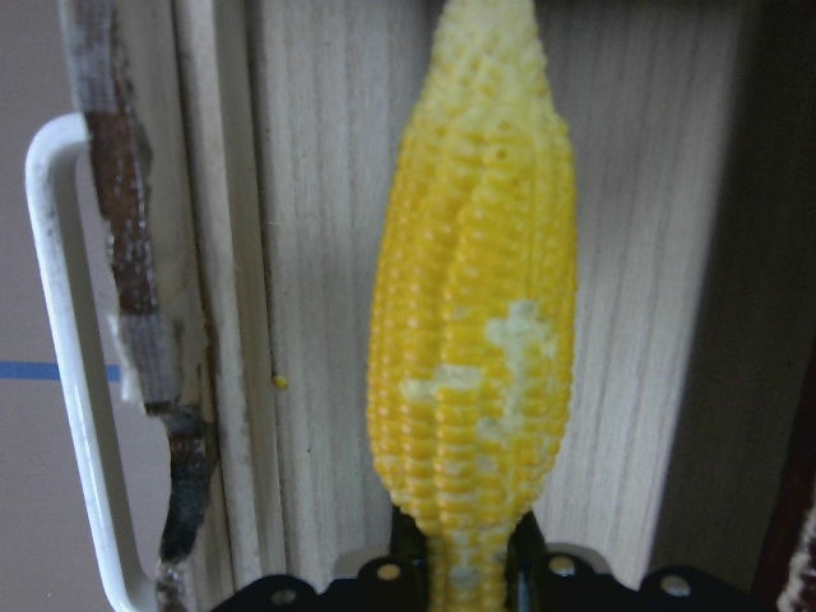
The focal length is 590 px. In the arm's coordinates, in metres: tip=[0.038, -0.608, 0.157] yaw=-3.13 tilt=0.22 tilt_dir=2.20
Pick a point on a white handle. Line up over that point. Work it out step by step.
White handle: pixel (60, 140)
Going straight down, the gripper lands at: (457, 520)
Error right in the picture ≈ -0.095 m
Error up in the picture ≈ 0.101 m
Picture right, in the arm's axes = (cos(yaw), sin(yaw)) = (cos(-3.13), sin(-3.13)) = (-1.000, -0.012)
Picture up, in the arm's axes = (-sin(yaw), cos(yaw)) = (0.012, -1.000)
Move = error right · picture right + error up · picture up = -0.095 · (-1.000, -0.012) + 0.101 · (0.012, -1.000) = (0.096, -0.100) m
New position = tip + move = (0.038, -0.608) + (0.096, -0.100) = (0.134, -0.708) m
Distance to move = √(0.096² + (-0.100)²) = 0.139 m
Lined up before moving (within 0.02 m)? 0.139 ≥ 0.02, so no
